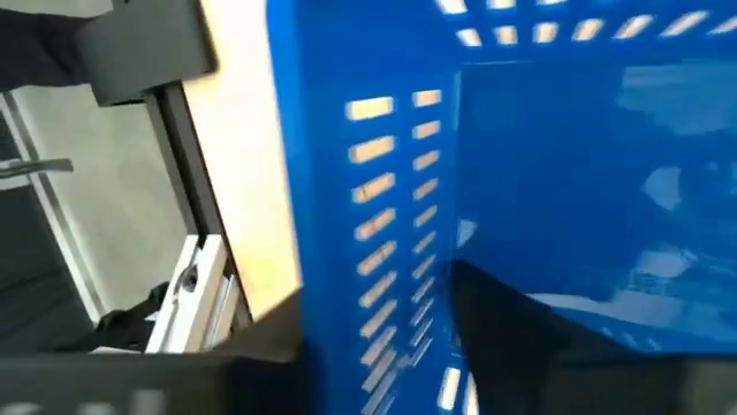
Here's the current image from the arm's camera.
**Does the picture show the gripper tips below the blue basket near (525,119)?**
yes

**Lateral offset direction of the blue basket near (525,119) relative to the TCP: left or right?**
right

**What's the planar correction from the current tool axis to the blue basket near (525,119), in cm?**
right 3.3 centimeters / up 4.3 centimeters

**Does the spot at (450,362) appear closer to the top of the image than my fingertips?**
no

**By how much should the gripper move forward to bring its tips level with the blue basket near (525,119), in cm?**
0.8 centimeters

